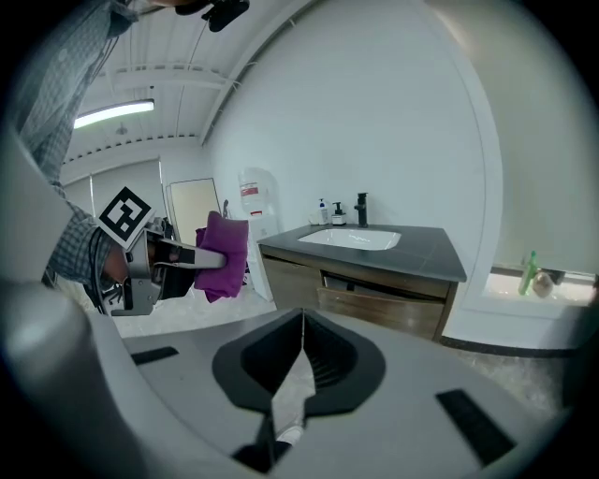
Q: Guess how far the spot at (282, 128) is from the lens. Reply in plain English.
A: The camera is 101.7 cm from the spot at (282, 128).
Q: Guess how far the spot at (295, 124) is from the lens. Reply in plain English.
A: The camera is 91.7 cm from the spot at (295, 124).
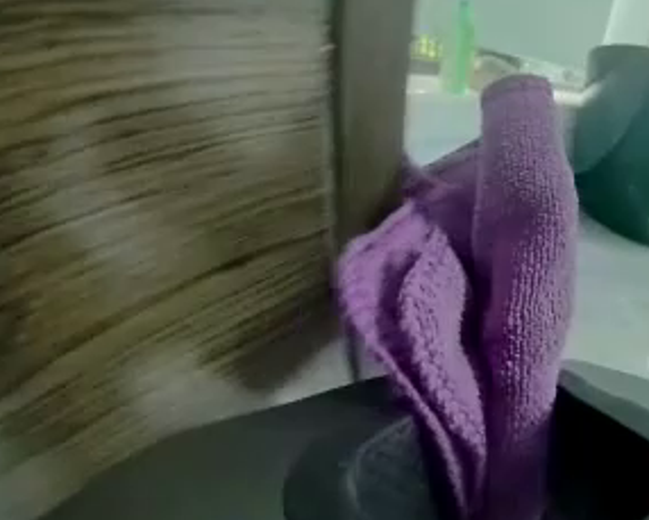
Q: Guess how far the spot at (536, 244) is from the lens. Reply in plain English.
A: The camera is 6.7 cm from the spot at (536, 244).
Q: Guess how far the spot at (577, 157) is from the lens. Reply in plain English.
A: The camera is 109.7 cm from the spot at (577, 157).
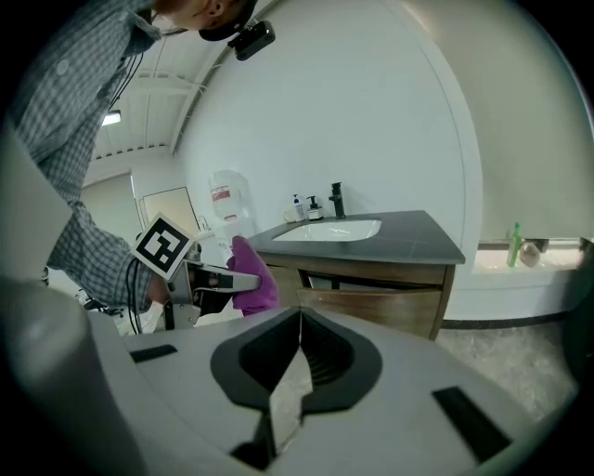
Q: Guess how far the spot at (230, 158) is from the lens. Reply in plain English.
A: The camera is 120.5 cm from the spot at (230, 158).
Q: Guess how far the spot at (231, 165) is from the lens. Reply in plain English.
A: The camera is 122.8 cm from the spot at (231, 165).
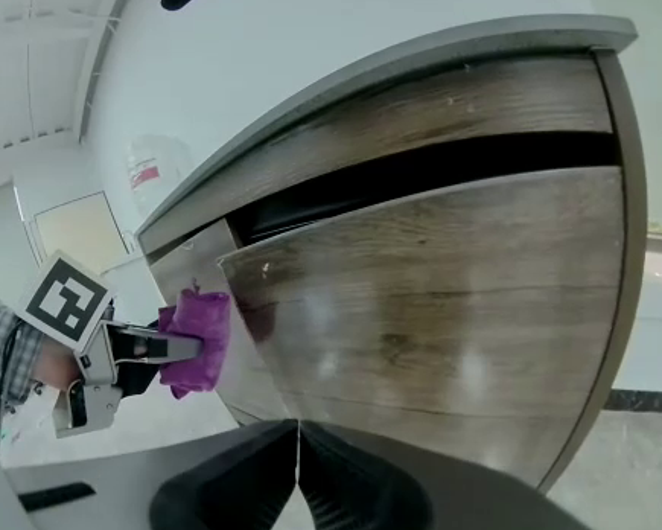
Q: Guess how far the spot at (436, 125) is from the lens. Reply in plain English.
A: The camera is 15.4 cm from the spot at (436, 125).
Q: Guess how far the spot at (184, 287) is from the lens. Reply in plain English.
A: The camera is 42.9 cm from the spot at (184, 287).
